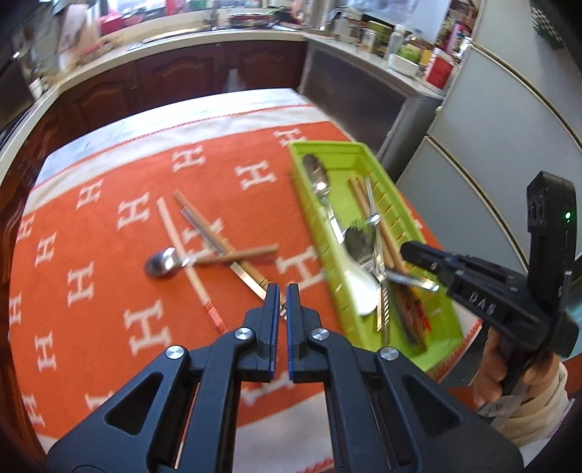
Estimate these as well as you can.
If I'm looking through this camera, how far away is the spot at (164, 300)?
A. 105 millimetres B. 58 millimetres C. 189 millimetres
C
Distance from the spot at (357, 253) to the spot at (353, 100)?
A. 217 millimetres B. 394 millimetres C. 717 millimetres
C
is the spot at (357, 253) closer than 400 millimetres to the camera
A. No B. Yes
B
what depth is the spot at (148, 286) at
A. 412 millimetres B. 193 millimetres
B
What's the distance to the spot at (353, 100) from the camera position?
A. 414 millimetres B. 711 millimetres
B
